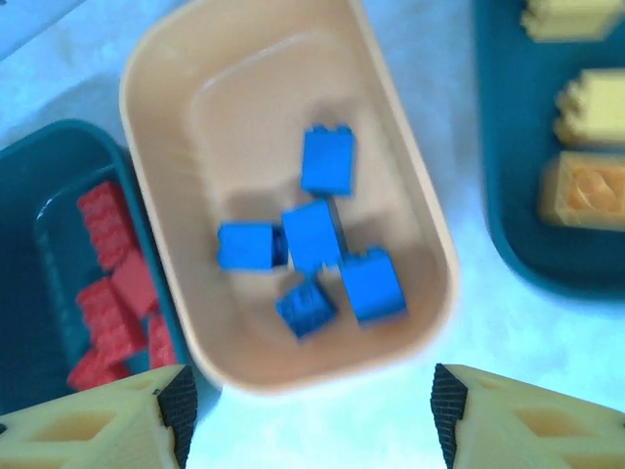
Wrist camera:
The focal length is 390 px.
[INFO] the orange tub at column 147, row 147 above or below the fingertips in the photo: above
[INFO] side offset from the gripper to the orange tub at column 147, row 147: left by 11 centimeters
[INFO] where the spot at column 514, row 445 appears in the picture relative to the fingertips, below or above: below
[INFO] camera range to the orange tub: 27 centimeters
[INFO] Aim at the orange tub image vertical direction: up
